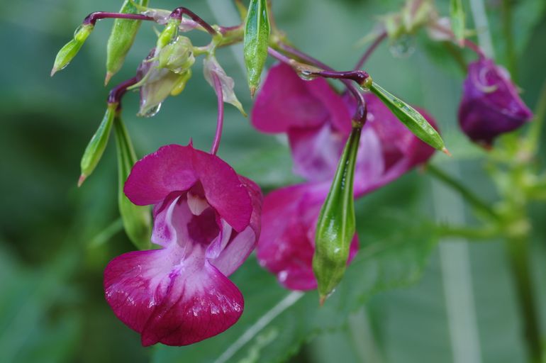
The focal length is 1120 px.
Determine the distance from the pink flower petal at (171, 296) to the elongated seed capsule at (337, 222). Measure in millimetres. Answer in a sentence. The real-world distance between the pink flower petal at (171, 296) and the elongated seed capsule at (337, 222) is approximately 26 mm.
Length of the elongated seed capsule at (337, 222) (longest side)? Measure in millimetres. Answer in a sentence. The longest visible dimension of the elongated seed capsule at (337, 222) is 26 mm.
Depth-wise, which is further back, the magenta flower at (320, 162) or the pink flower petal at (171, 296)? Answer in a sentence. Of the magenta flower at (320, 162) and the pink flower petal at (171, 296), the one sitting further away is the magenta flower.
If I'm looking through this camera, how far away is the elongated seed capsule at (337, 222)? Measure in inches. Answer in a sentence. In camera coordinates, the elongated seed capsule at (337, 222) has a depth of 6.4 in.
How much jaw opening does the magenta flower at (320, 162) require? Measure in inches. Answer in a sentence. To grasp the magenta flower at (320, 162), the gripper must open about 1.0 in.
